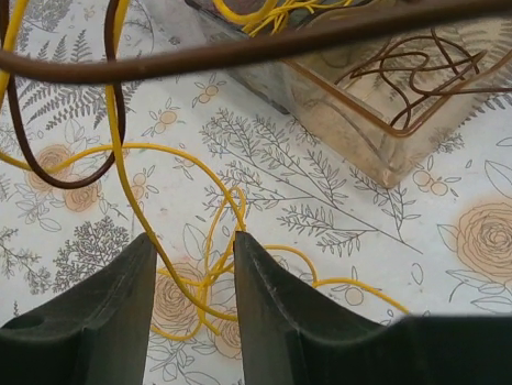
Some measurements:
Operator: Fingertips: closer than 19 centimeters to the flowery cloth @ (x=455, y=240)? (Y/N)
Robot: Y
